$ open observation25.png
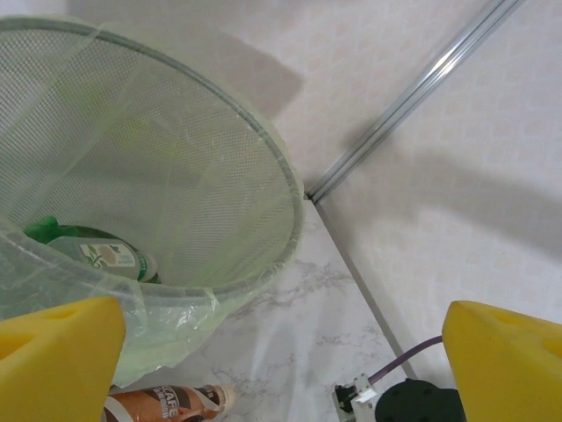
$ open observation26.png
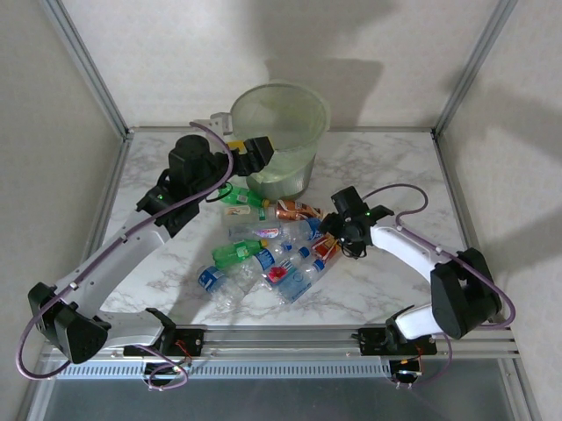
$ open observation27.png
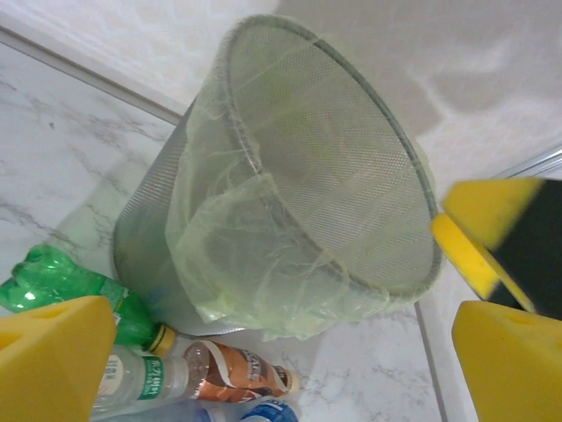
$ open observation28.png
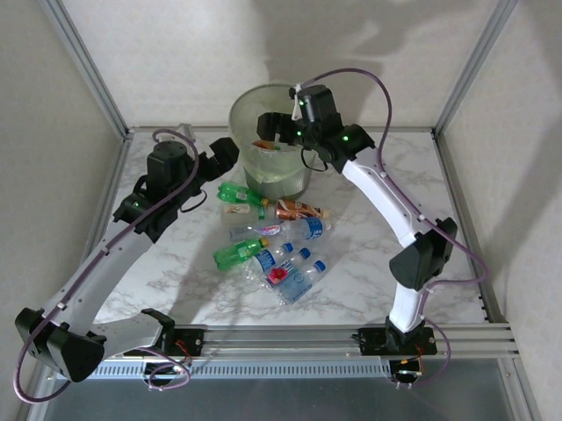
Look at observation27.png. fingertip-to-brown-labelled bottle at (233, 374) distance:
315 mm
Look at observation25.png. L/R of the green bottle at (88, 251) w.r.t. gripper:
left
